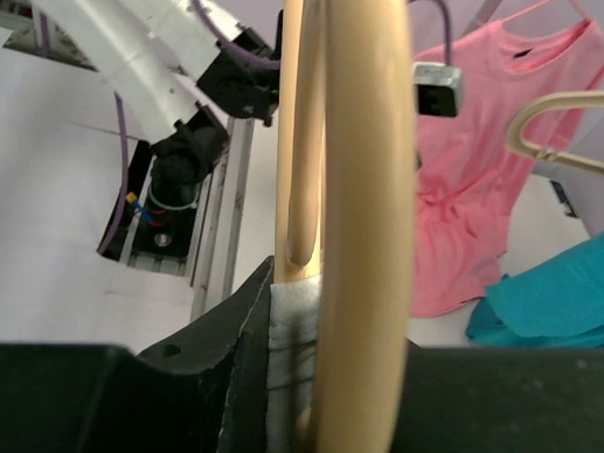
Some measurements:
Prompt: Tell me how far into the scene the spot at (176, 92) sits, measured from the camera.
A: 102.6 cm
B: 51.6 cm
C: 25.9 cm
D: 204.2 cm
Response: B

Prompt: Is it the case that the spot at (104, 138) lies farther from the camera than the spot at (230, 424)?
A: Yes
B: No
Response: A

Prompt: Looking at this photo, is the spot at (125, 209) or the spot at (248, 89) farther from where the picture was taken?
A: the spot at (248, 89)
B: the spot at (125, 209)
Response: B

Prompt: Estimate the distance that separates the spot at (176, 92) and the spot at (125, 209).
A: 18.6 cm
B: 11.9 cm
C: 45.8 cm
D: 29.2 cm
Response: A

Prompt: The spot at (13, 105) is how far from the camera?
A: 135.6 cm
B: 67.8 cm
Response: B

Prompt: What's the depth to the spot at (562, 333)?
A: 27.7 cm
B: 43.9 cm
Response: B

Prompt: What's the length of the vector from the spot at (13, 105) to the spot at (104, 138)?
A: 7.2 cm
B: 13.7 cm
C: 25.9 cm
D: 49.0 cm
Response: B

